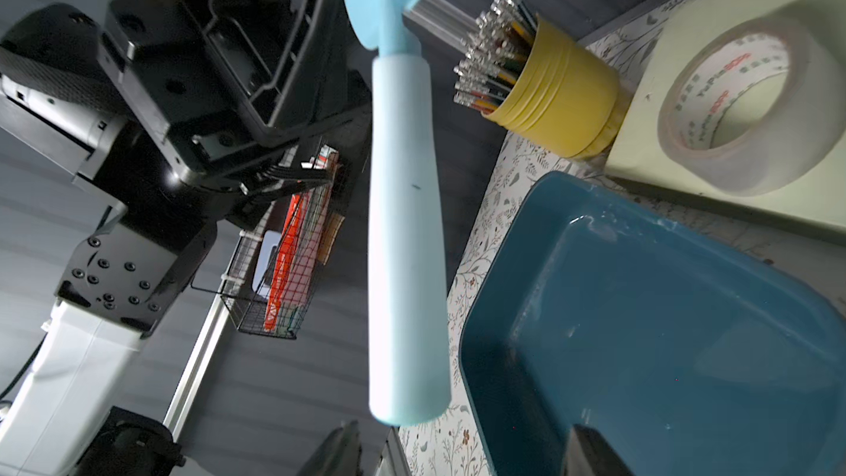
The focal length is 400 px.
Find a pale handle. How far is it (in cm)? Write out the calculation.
Location: (404, 248)
Edges: (368, 240), (442, 238)
Apparent size = √((442 - 368)² + (240 - 238)²) = 74 px
Real size ≈ 2.1 cm
Distance from the camera = focal length · real size / apparent size = 400 · 2.1 / 74 = 11.4 cm
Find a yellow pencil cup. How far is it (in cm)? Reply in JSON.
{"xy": [565, 104], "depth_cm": 41.0}
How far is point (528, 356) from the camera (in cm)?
47.3
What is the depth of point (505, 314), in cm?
51.3
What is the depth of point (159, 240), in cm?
23.0
